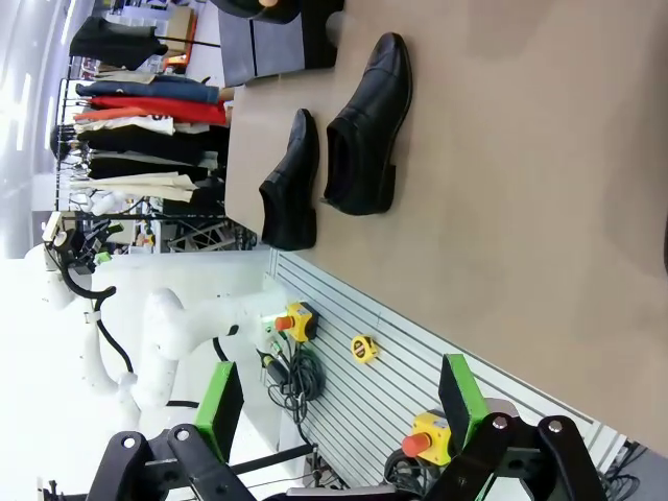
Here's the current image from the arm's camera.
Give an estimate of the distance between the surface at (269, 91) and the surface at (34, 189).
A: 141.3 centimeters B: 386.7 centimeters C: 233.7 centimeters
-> B
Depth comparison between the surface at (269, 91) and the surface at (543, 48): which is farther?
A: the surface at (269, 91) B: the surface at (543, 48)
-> A
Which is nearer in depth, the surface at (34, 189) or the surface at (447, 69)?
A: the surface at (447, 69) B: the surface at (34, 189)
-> A
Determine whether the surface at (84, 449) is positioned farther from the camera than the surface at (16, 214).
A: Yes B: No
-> B
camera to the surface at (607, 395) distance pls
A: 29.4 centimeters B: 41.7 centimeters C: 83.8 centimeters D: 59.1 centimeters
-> A
